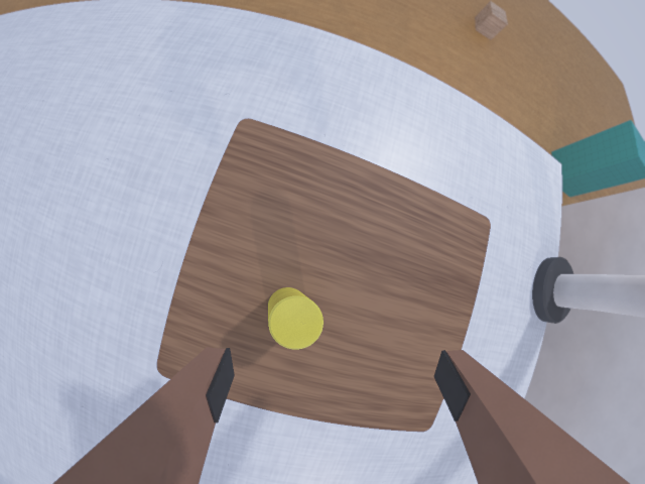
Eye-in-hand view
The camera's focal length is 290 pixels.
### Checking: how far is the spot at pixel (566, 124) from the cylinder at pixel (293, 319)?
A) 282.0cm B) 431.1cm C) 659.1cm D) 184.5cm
A)

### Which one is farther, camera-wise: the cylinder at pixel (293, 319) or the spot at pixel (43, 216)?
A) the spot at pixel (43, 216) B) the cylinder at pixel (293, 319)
A)

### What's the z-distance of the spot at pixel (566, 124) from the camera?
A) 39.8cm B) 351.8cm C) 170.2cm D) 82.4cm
C)

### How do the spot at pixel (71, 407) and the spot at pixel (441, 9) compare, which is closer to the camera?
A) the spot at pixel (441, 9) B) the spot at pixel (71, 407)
B)

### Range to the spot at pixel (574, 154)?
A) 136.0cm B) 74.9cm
A)

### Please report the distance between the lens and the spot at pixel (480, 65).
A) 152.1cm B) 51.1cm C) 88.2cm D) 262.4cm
A)

